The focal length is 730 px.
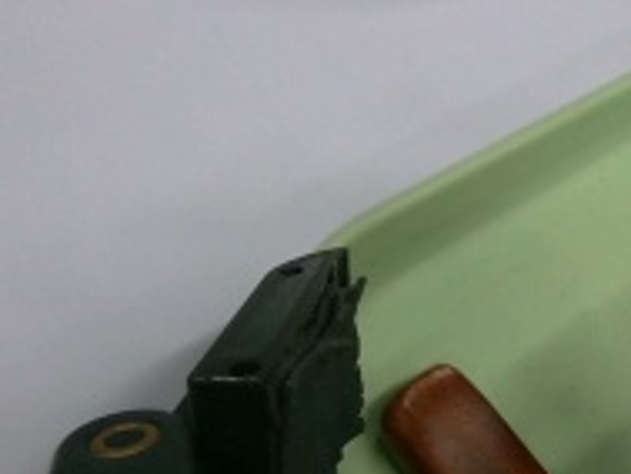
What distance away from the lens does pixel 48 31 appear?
0.164 m

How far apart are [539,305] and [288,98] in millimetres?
67

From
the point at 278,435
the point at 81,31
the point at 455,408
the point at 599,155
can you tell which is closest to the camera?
the point at 278,435

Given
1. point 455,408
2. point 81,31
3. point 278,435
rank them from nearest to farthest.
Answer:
point 278,435, point 455,408, point 81,31

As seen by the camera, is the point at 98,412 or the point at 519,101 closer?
the point at 98,412

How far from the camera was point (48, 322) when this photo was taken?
0.423 feet

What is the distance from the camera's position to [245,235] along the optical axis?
0.137 m

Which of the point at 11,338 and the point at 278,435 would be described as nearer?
the point at 278,435

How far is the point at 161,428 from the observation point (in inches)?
2.77

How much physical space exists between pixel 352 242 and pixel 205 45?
66 millimetres

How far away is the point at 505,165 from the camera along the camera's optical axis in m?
0.127

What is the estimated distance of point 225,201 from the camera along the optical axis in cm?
14.1

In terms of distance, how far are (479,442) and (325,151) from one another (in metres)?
0.066

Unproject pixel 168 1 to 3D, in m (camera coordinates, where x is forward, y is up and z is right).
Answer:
(0.169, 0.050, -0.030)

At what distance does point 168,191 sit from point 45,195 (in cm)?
2.1

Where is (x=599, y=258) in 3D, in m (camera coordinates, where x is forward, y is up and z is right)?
(0.126, -0.004, 0.052)

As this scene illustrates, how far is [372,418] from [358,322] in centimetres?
1.6

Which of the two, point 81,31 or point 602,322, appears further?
point 81,31

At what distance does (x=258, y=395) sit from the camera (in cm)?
6.8

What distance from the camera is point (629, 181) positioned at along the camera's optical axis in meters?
0.135

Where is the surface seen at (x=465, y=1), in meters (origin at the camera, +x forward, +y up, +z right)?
(0.169, 0.055, 0.035)

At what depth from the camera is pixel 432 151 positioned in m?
0.146

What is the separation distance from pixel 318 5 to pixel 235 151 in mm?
44
